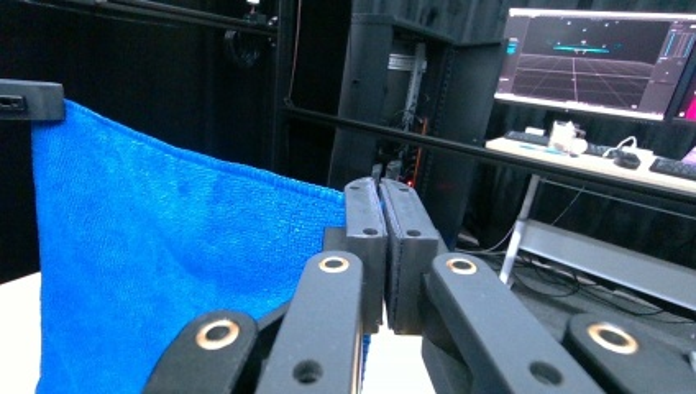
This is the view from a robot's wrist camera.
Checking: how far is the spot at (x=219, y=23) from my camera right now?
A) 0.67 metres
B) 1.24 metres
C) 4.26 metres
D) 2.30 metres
B)
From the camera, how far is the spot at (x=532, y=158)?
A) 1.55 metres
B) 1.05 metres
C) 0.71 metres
B)
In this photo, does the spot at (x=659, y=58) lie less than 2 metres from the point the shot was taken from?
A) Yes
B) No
A)
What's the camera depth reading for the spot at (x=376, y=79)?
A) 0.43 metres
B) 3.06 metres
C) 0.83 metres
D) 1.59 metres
D)
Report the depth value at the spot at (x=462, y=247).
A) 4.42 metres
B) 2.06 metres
B)
